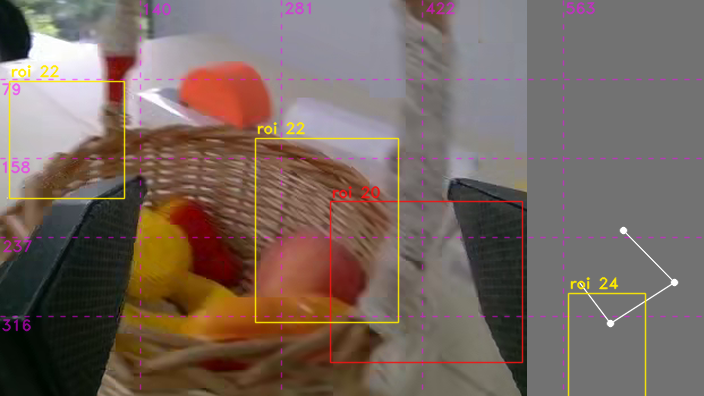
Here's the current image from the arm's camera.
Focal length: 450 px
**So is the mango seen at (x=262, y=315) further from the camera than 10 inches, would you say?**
No.

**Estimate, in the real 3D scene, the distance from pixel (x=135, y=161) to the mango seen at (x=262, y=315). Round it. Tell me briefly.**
Straight line: 5 inches.

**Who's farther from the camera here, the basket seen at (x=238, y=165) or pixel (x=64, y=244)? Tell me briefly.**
The basket seen at (x=238, y=165), it's more distant.

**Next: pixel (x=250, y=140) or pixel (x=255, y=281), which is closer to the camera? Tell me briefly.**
Pixel (x=255, y=281) is in front.

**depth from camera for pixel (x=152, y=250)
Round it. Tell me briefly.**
That's 9 inches.

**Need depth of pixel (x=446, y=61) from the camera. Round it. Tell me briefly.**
5 inches.

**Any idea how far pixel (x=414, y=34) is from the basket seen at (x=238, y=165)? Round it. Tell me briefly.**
I'd say 8 inches.

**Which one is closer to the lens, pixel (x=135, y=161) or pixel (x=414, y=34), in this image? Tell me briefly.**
The closer one is pixel (x=414, y=34).

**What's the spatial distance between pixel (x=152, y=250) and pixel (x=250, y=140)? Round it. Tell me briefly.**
Estimated: 4 inches.

